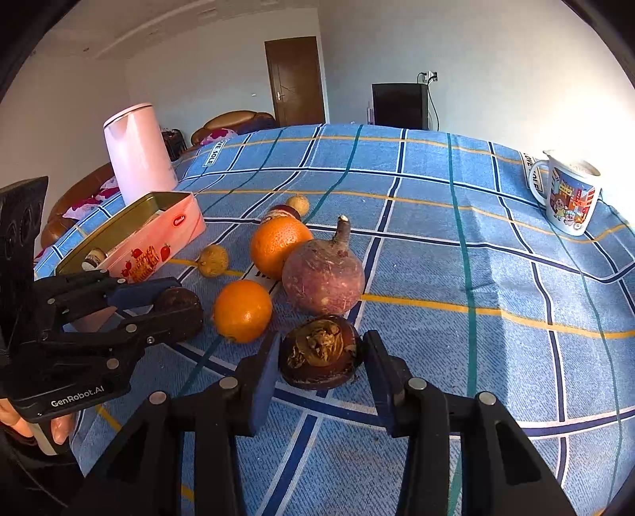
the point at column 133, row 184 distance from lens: 35.9 centimetres
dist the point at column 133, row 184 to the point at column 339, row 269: 48.3 centimetres
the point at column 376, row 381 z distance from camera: 8.5 centimetres
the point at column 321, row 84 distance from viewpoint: 333.8 centimetres
